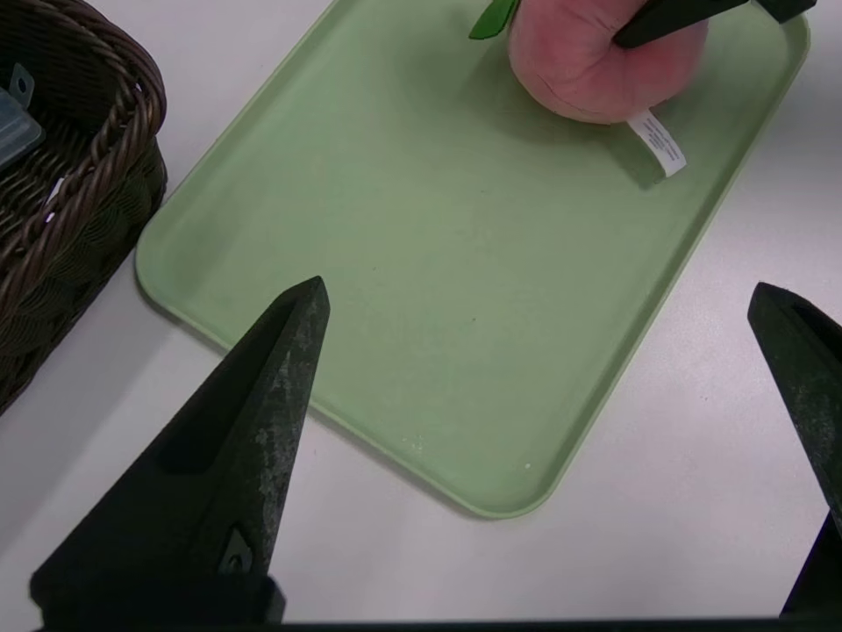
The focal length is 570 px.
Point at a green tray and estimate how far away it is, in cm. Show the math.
Pixel: (484, 220)
Endpoints: (285, 60), (671, 286)
Span in the image = sqrt((671 - 285)^2 + (286 - 60)^2) = 447 px
Real span: about 27.3 cm
Distance = focal length * real span / span in the image = 570 * 27.3 / 447 = 34.8 cm
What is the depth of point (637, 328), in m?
0.327
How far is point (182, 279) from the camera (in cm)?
32.1
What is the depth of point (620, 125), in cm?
35.5
